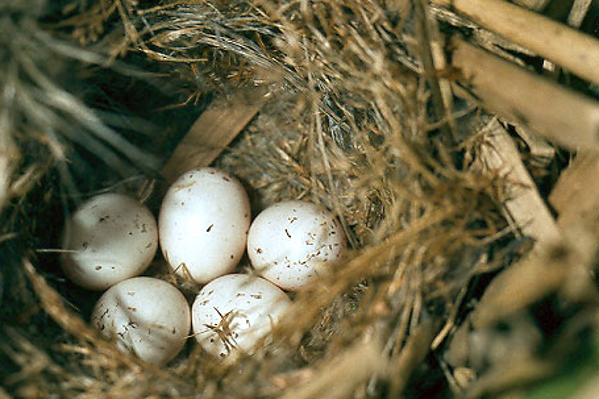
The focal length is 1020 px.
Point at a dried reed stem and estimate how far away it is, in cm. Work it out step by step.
Location: (213, 132)
Endpoints: (163, 177), (261, 90)
Apparent size = sqrt((261 - 163)^2 + (177 - 90)^2) = 131 px
Physical size: about 2.1 cm
Depth = focal length * physical size / apparent size = 1020 * 2.1 / 131 = 16.4 cm
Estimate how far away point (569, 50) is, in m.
0.12
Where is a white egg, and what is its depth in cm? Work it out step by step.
Location: (204, 224)
Endpoints: (196, 281), (212, 169)
Apparent size = sqrt((212 - 196)^2 + (281 - 169)^2) = 113 px
Physical size: about 1.7 cm
Depth = focal length * physical size / apparent size = 1020 * 1.7 / 113 = 15.3 cm
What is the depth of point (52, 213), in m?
0.15
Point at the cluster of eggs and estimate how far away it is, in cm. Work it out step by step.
Location: (200, 260)
Endpoints: (69, 275), (342, 249)
Apparent size = sqrt((342 - 69)^2 + (275 - 249)^2) = 274 px
Physical size: about 4.0 cm
Depth = focal length * physical size / apparent size = 1020 * 4.0 / 274 = 14.9 cm
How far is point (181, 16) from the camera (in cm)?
14.5
